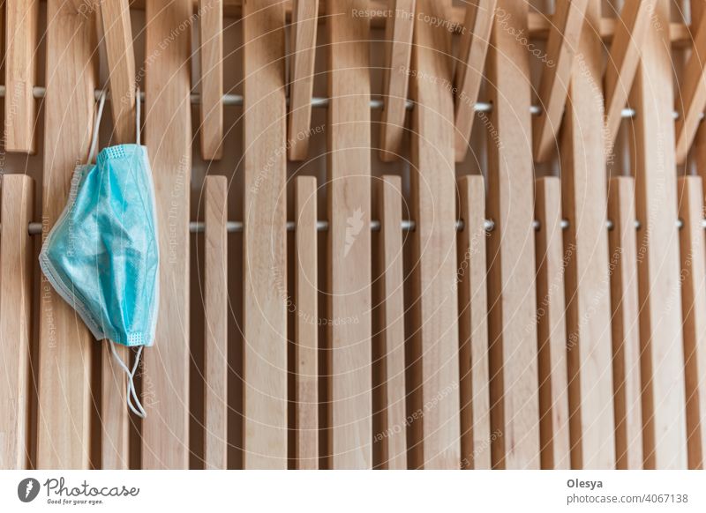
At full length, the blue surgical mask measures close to 0.269m.
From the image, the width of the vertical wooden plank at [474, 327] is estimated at 0.024m.
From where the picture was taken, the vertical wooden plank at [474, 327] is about 0.919m away.
